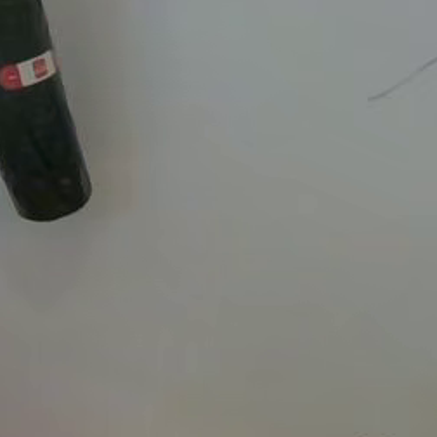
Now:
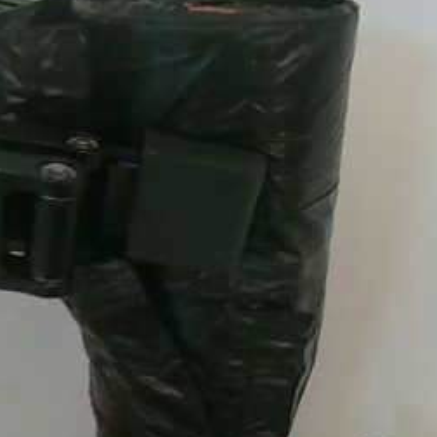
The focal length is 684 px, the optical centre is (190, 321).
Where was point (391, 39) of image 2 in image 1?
out of view
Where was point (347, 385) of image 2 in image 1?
[153, 73]
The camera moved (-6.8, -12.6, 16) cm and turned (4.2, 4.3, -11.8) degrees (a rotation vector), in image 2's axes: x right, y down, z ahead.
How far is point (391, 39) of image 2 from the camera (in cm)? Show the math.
Match in image 1: out of view, so can't triangulate
Depth by eye: about 17.0 cm
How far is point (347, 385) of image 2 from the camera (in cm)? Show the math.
Match in image 1: (153, 73)
Lens distortion: small
With the camera's turn undone = (153, 73) rotated by (-4.2, -4.3, 11.8) degrees = (149, 120)
Shift in y = 120 - 385 = -265 px
Pixels from centre = 120 - 321 = -201 px
Depth = (focal length * move down - pixels from centre * move ahead) / shift = (684 * (-12.6) - (-201) * 16) / (-265) = (-8618.4 - (-3216)) / (-265) = -5402.4 / (-265) = 20.4 cm
